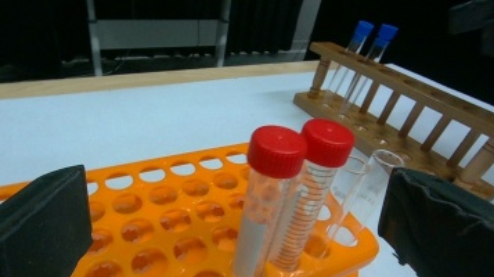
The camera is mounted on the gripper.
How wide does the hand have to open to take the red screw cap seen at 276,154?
0.019 m

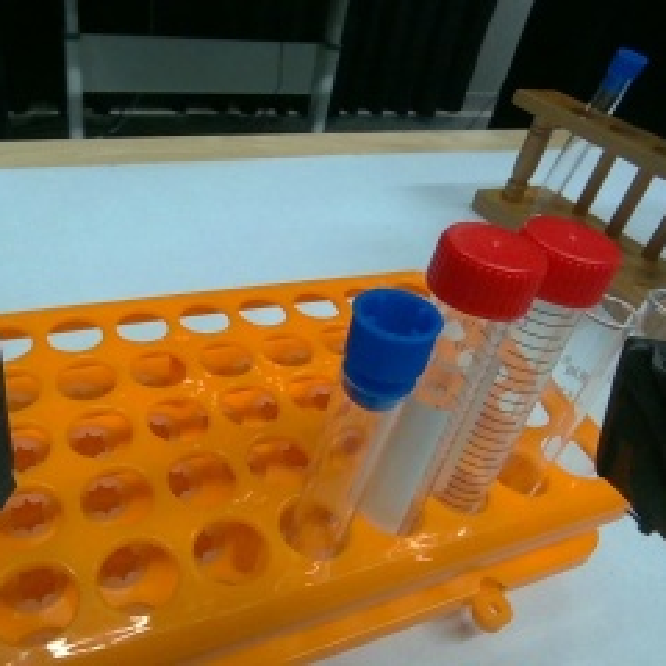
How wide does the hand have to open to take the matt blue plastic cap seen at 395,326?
0.015 m

